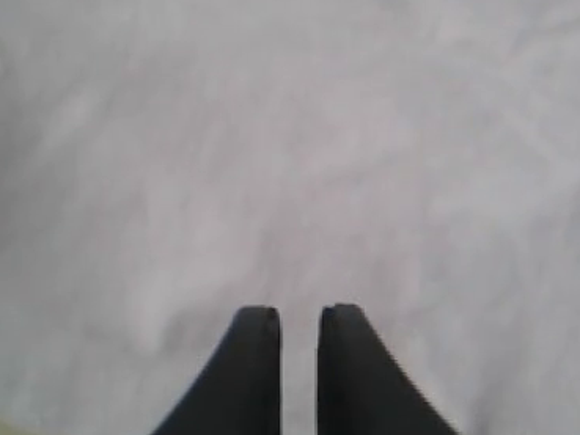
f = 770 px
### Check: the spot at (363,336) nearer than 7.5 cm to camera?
no

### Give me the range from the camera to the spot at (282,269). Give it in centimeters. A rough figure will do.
19 cm

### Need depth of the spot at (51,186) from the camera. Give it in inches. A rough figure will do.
8 in

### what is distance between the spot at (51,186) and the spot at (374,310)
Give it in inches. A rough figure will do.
3 in

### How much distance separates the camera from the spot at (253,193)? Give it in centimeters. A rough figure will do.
19 cm

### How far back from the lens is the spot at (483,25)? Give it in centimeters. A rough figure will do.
18 cm

